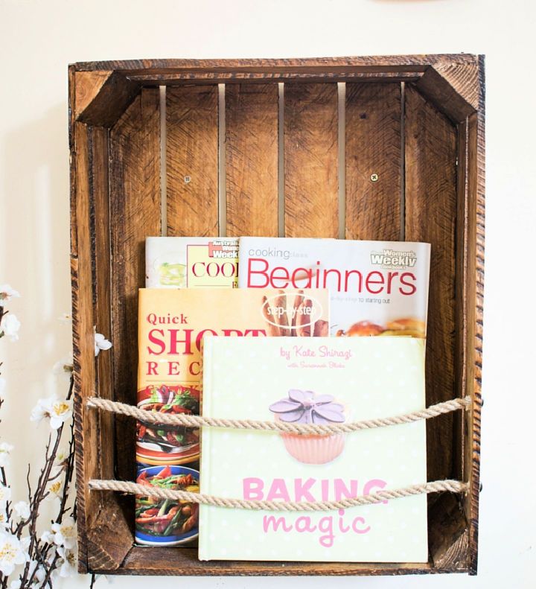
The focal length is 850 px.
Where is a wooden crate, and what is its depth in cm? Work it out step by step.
Pixel: (274, 188)
Endpoints: (173, 572), (330, 58)
Size in pixels = sqrt((330 - 173)**2 + (572 - 58)**2) = 537 px
True size ~ 55.8 cm
Depth = focal length * true size / size in pixels = 850 * 55.8 / 537 = 88.3 cm
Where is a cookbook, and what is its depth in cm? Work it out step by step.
Pixel: (313, 457)
Endpoints: (304, 341), (324, 560)
Size in pixels = sqrt((324 - 304)**2 + (560 - 341)**2) = 220 px
True size ~ 21.2 cm
Depth = focal length * true size / size in pixels = 850 * 21.2 / 220 = 81.9 cm
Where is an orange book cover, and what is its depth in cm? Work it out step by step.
Pixel: (182, 349)
Endpoints: (136, 446), (324, 290)
Size in pixels = sqrt((324 - 136)**2 + (446 - 290)**2) = 244 px
True size ~ 24.5 cm
Depth = focal length * true size / size in pixels = 850 * 24.5 / 244 = 85.3 cm
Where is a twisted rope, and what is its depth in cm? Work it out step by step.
Pixel: (275, 425)
Endpoints: (87, 404), (468, 407)
Size in pixels = sqrt((468 - 87)**2 + (407 - 404)**2) = 381 px
True size ~ 36.0 cm
Depth = focal length * true size / size in pixels = 850 * 36.0 / 381 = 80.3 cm
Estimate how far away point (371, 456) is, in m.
0.82
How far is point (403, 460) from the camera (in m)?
0.82
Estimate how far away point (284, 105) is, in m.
0.89
